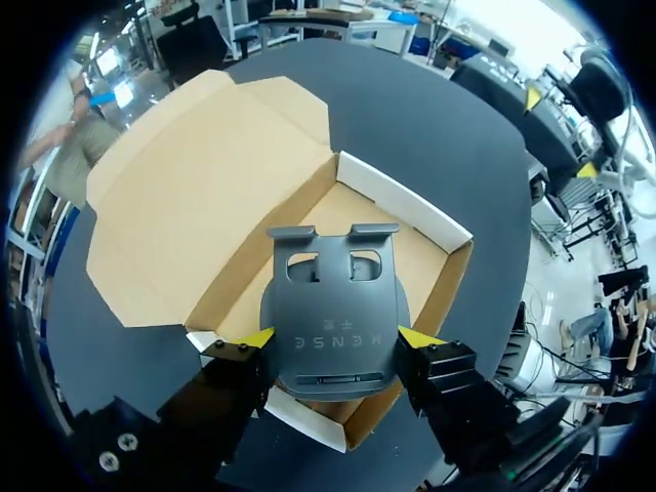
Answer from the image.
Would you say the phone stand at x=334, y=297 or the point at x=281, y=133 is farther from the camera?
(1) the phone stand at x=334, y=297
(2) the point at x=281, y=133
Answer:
(2) the point at x=281, y=133
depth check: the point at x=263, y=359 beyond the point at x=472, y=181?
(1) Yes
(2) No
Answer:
(2) No
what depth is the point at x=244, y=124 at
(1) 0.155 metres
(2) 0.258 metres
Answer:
(1) 0.155 metres
